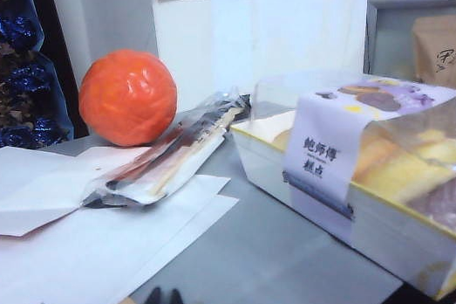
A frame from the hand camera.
- If the gripper's shell got scuffed by the orange ball @ 128,96, which side, left or right in the camera's view, would the scuff least likely be on?
- right
- For a person standing where the camera is and facing the same way, which hand, left or right, is nearer to the orange ball @ 128,96?
- left
- Turn the image a quarter turn anticlockwise: which of the wrapped packet @ 172,156 or the orange ball @ 128,96 is then nearer the right-hand edge?
- the wrapped packet
